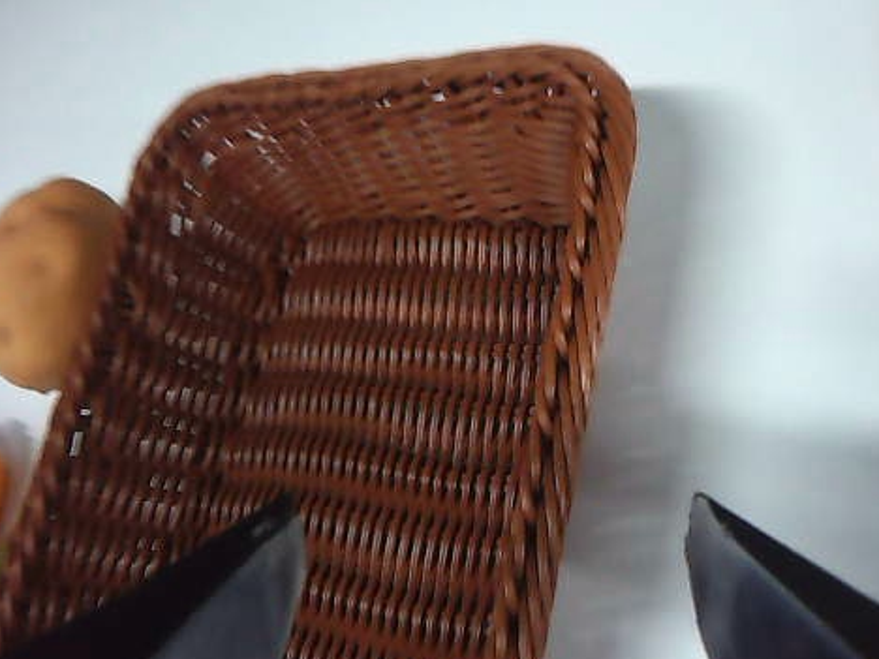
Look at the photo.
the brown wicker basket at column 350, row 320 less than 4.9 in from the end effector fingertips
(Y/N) N.
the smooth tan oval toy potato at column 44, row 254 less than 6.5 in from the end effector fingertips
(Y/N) N.
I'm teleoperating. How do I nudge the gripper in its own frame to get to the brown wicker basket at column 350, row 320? 2.2 in left, then 1.2 in down, then 7.4 in forward.
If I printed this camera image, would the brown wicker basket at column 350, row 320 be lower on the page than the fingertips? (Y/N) N.
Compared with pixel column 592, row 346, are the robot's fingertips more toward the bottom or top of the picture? Bottom.
